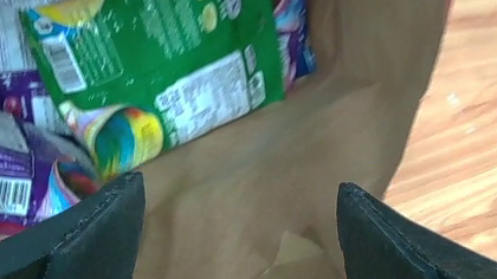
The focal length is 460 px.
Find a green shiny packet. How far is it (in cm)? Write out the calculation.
Pixel: (162, 57)
Opposite edges: (55, 99), (274, 22)
Apparent size = sqrt((274 - 55)^2 + (99 - 22)^2) = 232 px
Actual size: about 16.6 cm
Depth = focal length * actual size / apparent size = 460 * 16.6 / 232 = 32.9 cm
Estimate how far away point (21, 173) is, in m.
0.230
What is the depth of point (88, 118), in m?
0.305
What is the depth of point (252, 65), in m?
0.360
